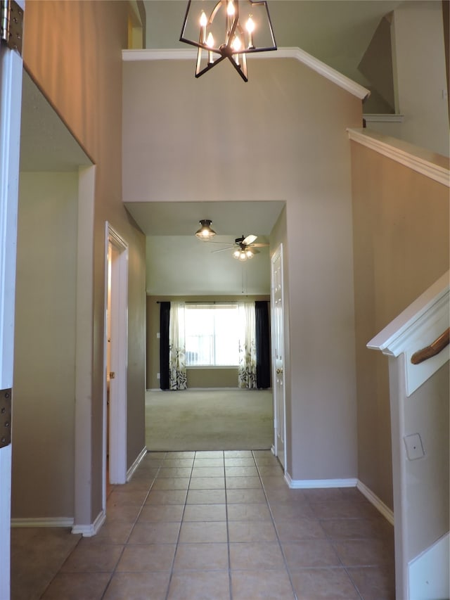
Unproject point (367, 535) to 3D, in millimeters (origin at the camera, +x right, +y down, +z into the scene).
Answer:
(870, 1440, 2336)

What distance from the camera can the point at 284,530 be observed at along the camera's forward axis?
95.3 inches

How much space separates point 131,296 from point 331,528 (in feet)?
7.95

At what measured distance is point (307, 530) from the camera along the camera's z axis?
243cm

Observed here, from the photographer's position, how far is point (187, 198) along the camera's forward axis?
10.5ft

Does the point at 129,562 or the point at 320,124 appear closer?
the point at 129,562

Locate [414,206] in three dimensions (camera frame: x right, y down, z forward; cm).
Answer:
(112, -55, 225)

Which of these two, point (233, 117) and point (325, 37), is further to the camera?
point (325, 37)

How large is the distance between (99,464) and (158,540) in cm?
61

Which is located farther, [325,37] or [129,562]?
[325,37]

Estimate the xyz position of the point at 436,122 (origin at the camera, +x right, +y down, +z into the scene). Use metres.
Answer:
(2.34, -1.96, 4.23)

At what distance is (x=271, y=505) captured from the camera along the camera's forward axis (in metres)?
2.80

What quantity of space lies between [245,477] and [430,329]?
8.05 feet

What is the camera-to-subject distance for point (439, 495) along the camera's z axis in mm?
1491

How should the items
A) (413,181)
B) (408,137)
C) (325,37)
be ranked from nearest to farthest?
1. (413,181)
2. (408,137)
3. (325,37)

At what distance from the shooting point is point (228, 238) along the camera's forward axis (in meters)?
6.93

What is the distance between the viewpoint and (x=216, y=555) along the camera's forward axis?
84.5 inches

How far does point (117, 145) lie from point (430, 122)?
343cm

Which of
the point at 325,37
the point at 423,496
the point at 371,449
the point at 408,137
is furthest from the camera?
the point at 325,37

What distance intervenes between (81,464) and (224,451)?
6.83ft

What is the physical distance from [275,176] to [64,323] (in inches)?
80.0

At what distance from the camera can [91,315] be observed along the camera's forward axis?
97.3 inches

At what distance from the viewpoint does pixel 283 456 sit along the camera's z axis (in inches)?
136
